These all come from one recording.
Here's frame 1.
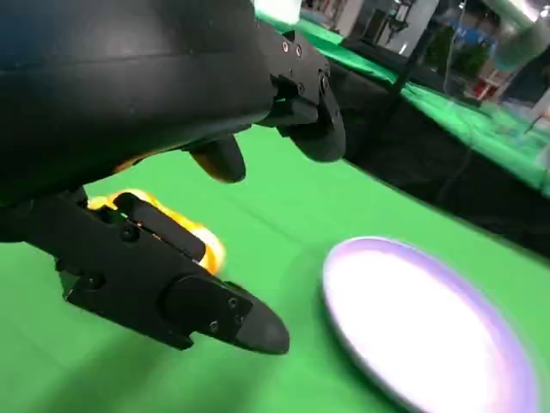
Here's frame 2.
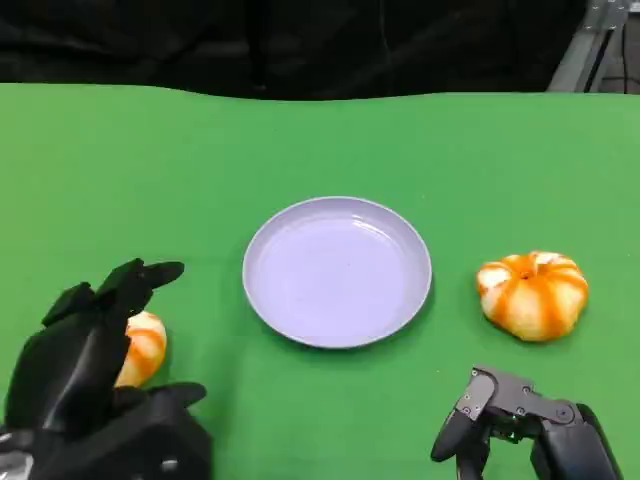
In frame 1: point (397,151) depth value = 861 millimetres.
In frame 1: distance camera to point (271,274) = 298 millimetres.
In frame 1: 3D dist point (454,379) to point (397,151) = 671 millimetres.
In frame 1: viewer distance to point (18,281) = 207 millimetres.
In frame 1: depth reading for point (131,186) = 321 millimetres.
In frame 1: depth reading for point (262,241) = 328 millimetres.
